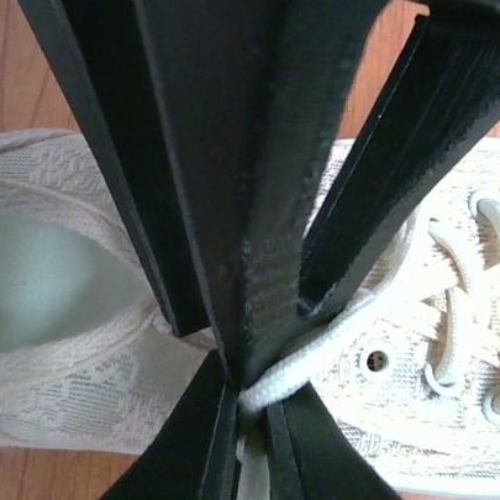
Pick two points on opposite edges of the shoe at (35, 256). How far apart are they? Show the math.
True size ≈ 6.6 cm
Edges: (35, 131), (35, 446)
Apparent size = 446 - 131 = 315 px
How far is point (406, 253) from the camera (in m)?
0.107
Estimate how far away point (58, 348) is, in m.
0.092
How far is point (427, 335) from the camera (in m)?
0.106
